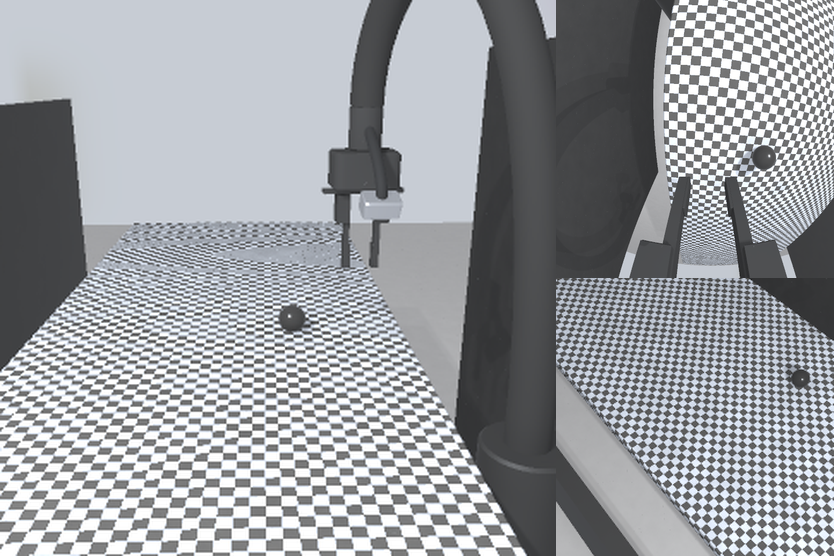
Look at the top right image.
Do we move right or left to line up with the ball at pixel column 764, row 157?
right
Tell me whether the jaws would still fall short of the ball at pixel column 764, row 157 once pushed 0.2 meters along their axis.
no
